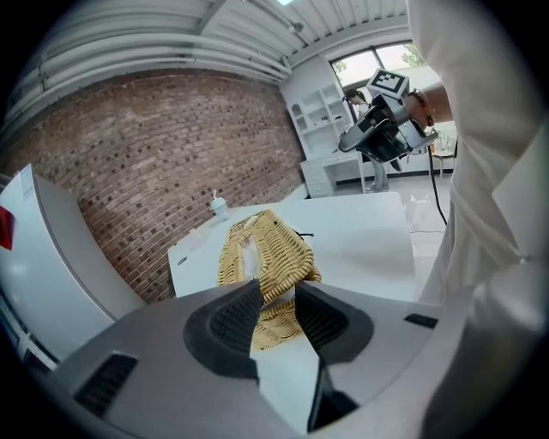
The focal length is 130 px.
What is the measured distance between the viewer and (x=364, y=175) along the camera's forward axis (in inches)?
81.85

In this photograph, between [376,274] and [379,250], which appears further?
[379,250]

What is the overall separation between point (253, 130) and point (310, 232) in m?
1.85

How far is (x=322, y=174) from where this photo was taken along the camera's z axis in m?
2.15

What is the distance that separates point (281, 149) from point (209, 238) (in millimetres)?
2005

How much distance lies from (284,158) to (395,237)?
2219 mm

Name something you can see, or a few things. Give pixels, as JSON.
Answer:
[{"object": "lid", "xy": [265, 248]}]

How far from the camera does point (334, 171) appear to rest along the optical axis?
2.41 meters

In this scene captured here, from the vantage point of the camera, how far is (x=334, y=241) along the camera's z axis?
0.30 m

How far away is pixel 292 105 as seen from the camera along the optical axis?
6.691ft

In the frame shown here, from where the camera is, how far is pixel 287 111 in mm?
2298

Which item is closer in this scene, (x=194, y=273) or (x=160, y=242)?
(x=194, y=273)

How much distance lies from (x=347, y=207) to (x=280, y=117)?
2.54 meters

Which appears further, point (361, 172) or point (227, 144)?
point (361, 172)

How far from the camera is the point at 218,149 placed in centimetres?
125.6

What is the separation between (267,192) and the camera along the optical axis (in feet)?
5.96

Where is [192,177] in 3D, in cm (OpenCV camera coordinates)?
(-78.2, -39.0, 106.7)

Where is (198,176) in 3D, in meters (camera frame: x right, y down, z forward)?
(-0.745, -0.408, 1.111)
